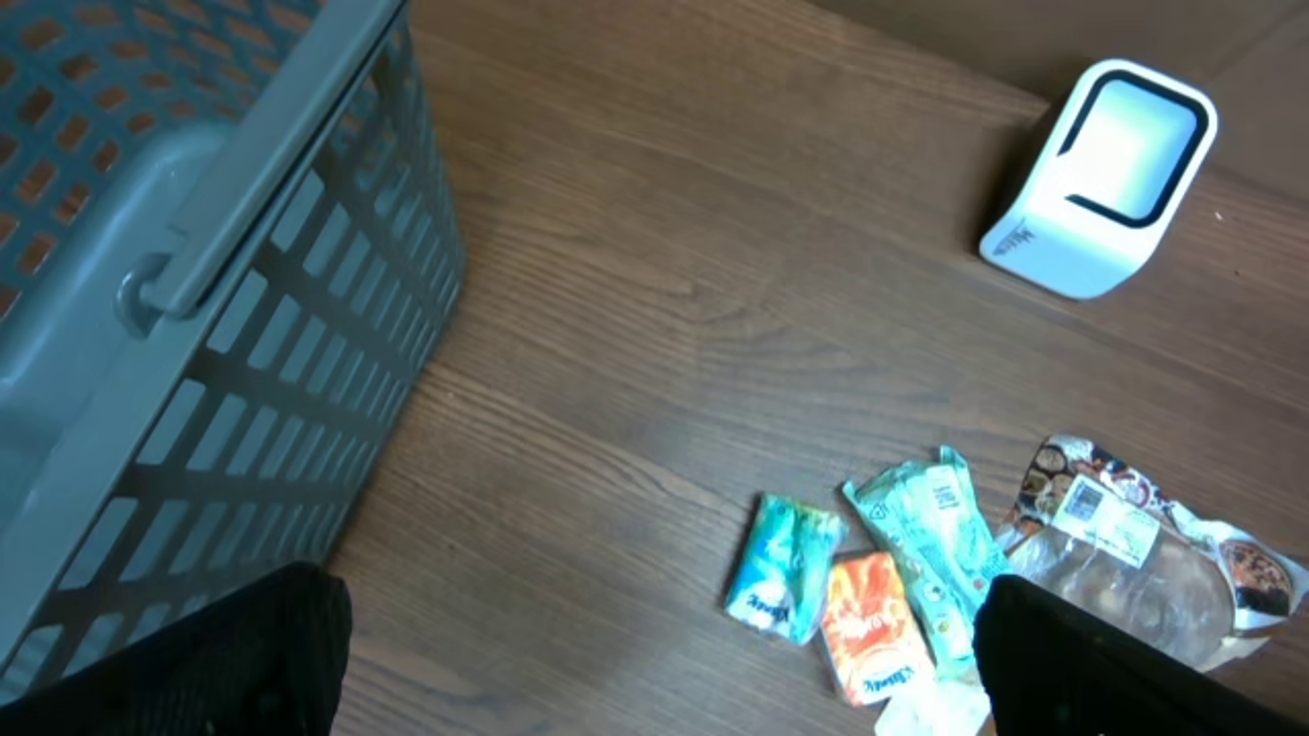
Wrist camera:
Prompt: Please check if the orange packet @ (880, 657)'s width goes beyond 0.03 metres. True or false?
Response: True

